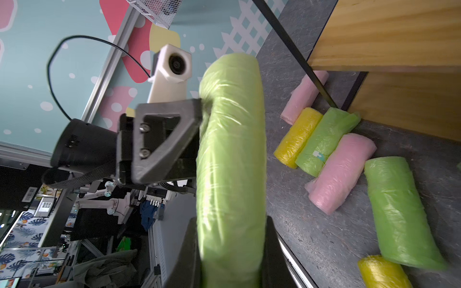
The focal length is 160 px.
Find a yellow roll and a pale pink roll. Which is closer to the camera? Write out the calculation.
Yellow roll: at (290, 147), depth ≈ 37.4 cm
Pale pink roll: at (329, 189), depth ≈ 28.3 cm
Depths: 28.3 < 37.4
Closer to the camera: pale pink roll
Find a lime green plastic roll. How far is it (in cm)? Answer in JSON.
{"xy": [236, 127], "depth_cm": 8.3}
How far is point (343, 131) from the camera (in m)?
0.306
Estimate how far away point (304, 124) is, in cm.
36.5
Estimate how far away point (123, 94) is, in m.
0.553
